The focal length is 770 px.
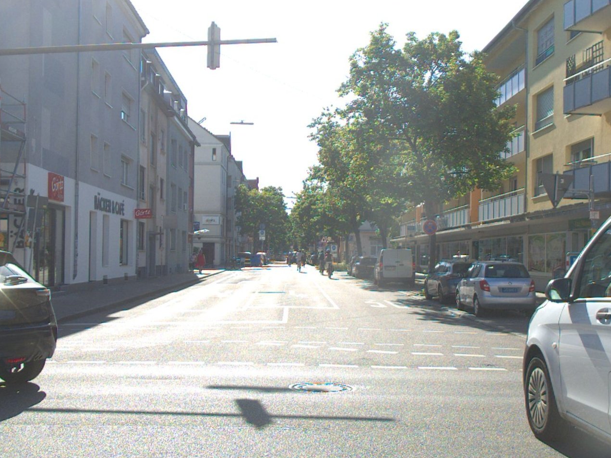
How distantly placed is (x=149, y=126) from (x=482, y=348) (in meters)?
32.1

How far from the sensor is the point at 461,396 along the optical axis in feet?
27.7

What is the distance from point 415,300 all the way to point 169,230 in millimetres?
25017

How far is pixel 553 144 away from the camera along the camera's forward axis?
32.3 meters

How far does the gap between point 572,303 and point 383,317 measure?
14.9 meters

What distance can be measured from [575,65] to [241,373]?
67.6ft

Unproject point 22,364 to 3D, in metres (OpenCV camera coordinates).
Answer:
(-2.77, 1.27, 7.52)

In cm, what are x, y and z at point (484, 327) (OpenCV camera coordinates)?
(422, 222, 1838)

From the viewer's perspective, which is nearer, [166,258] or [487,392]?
[487,392]

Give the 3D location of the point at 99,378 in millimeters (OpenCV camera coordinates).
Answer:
(-2484, 1713, 9240)

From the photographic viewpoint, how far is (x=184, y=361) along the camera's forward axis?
10.9m

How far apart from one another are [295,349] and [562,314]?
7021 millimetres

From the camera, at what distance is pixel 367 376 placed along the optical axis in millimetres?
9759

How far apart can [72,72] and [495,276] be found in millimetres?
15823

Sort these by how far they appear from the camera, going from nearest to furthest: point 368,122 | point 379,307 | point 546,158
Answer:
point 379,307 → point 368,122 → point 546,158

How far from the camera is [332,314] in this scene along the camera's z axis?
67.8 ft

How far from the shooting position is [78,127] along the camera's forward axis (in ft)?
90.3

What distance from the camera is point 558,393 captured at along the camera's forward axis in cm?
616

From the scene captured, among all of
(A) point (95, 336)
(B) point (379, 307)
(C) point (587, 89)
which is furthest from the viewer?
(C) point (587, 89)

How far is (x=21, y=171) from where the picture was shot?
2243 centimetres

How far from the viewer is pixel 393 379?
9.50 meters

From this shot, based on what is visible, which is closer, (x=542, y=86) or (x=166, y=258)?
(x=542, y=86)

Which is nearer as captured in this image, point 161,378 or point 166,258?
point 161,378
